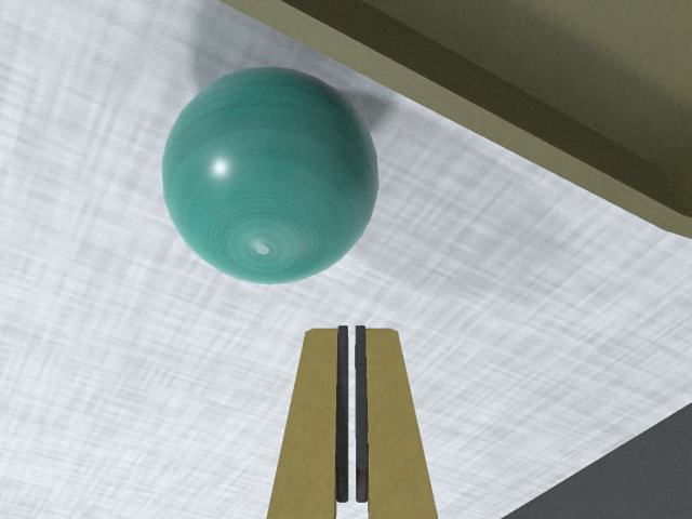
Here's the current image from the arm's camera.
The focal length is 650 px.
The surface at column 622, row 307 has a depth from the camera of 26.0 centimeters.
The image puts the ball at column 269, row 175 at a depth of 15.0 centimeters.
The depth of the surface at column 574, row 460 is 34.2 centimeters.
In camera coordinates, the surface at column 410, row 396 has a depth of 8.8 centimeters.
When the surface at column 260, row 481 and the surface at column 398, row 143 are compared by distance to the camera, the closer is the surface at column 398, row 143.
